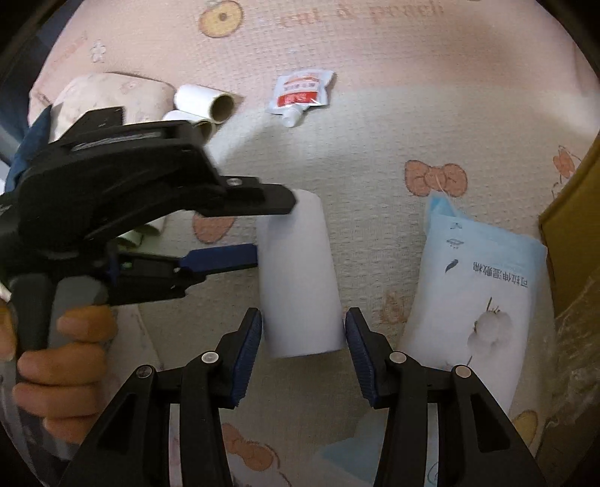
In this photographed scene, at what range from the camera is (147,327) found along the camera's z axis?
17.9 cm

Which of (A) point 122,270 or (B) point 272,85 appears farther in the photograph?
(B) point 272,85

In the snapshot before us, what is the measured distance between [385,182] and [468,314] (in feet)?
0.350

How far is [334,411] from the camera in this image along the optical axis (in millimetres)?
114

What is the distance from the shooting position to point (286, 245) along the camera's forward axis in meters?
0.120

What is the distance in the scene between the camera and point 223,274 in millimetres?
168

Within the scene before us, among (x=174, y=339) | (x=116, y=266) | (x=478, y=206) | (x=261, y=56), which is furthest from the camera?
(x=261, y=56)

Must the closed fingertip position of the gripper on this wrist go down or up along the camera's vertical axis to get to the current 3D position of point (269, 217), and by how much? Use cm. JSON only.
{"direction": "up", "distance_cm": 5.6}

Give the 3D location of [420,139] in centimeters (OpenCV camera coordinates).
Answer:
(9.6, -9.0, 15.4)

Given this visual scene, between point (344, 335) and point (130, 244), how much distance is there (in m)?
0.245

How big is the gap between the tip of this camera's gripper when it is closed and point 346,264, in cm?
4.1

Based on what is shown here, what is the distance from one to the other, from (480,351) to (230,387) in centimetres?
9.8

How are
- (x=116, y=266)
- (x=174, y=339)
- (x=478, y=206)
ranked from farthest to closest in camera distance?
(x=174, y=339)
(x=478, y=206)
(x=116, y=266)

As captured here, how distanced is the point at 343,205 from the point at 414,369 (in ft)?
0.383

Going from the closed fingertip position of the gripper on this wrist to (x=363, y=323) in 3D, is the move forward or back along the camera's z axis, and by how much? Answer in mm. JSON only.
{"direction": "back", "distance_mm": 29}

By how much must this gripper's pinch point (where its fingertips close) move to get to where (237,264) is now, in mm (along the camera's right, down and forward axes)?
(-41, -28, 9)

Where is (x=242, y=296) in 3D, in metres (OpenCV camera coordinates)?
(-0.043, 0.032, 0.158)

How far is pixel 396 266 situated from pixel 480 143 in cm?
13.7

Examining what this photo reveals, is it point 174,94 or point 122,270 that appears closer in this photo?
point 122,270

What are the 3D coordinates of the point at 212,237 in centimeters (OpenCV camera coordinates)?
(-7.5, -1.1, 18.4)

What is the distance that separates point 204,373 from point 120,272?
0.243 feet

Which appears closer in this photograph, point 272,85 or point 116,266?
point 116,266

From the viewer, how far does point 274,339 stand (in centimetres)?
11.0

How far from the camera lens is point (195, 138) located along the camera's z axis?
0.250ft

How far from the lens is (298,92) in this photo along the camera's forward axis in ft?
0.686

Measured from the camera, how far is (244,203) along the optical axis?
104 mm

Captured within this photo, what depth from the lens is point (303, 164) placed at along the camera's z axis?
179mm
